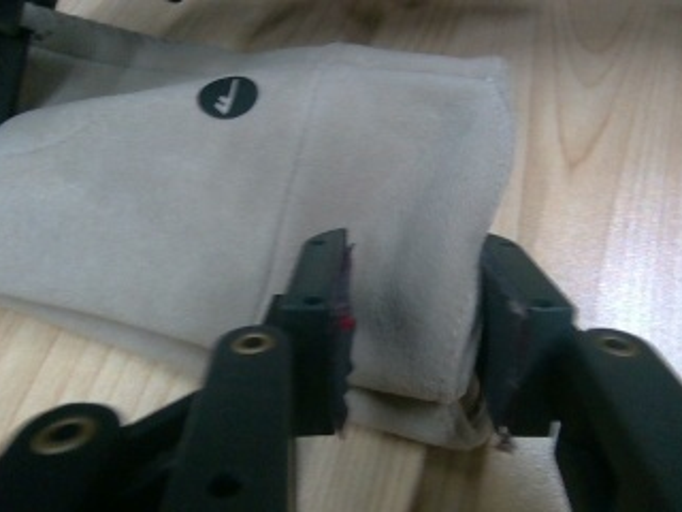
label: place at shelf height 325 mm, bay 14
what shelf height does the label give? 325 mm
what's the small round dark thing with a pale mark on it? it looks like a round logo patch or badge.
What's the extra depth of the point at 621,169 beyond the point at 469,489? 2.8cm.
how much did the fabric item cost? can't tell from the photo.
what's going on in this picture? a dark gripper has its two jaws on either side of the end of a soft grey fabric item lying on a light wood surface.
